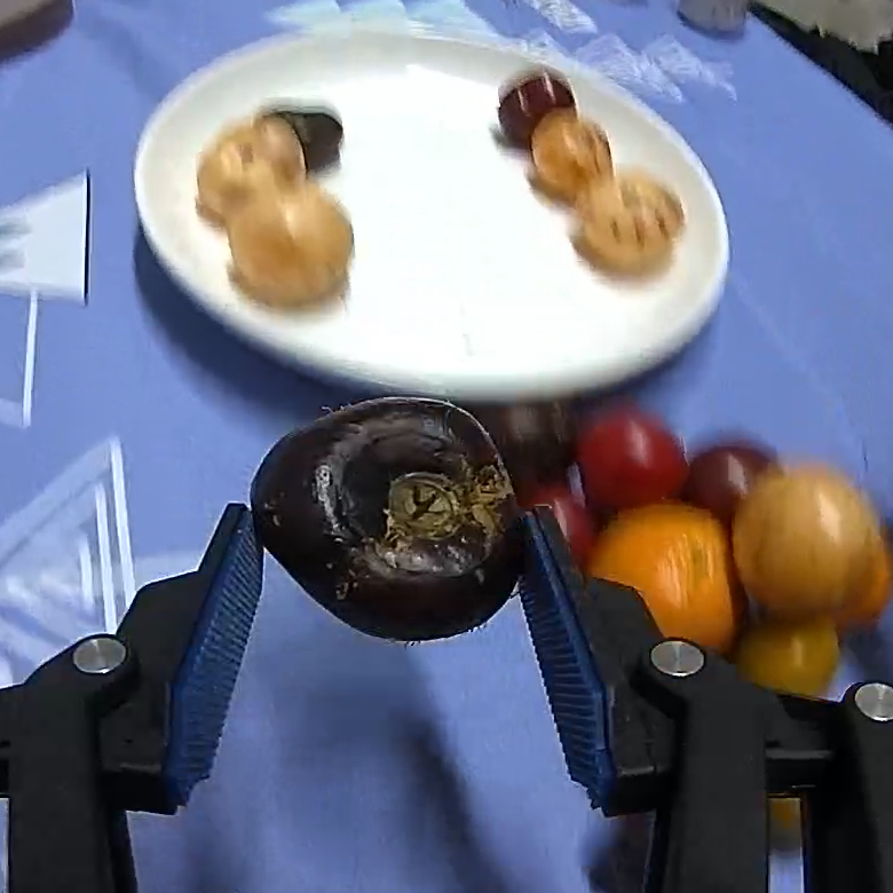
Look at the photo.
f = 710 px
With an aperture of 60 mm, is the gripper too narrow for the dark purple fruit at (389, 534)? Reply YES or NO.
NO
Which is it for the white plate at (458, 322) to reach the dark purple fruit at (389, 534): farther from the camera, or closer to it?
closer
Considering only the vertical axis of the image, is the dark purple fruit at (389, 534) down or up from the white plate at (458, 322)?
down
